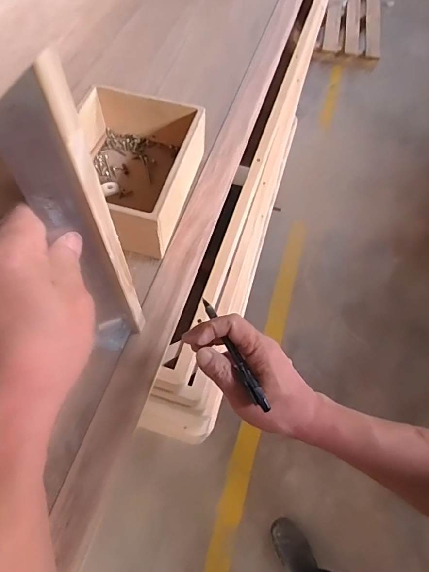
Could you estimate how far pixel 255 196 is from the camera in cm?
73.0

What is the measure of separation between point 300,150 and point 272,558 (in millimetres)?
1878

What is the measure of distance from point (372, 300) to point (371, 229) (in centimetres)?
44.9

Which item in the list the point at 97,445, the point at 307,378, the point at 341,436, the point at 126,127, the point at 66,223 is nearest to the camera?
the point at 66,223

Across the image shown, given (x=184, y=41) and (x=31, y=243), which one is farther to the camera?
(x=184, y=41)

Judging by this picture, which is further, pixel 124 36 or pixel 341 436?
pixel 124 36

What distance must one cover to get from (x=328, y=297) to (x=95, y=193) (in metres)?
1.509

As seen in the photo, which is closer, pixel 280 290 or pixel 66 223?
pixel 66 223

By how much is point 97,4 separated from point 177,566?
153.6 cm

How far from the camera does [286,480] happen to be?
1428 millimetres

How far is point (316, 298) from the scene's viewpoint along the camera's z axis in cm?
163.6

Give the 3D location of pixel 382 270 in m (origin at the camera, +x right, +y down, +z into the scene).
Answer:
(0.773, -0.070, 1.716)

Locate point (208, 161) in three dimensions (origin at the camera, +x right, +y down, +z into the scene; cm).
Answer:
(-1.0, -20.0, 59.9)

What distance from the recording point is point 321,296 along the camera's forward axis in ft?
5.362

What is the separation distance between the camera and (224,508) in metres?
1.250

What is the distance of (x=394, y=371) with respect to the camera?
1.635 meters

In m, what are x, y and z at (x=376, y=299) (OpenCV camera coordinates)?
(0.729, 0.060, 1.673)

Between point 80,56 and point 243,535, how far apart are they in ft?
4.507

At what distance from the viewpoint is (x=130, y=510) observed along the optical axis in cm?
121.0

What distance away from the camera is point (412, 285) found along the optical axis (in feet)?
5.511

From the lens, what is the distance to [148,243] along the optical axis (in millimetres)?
496

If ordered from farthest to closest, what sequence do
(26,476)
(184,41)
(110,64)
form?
(184,41) → (110,64) → (26,476)

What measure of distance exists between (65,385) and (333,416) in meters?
0.250
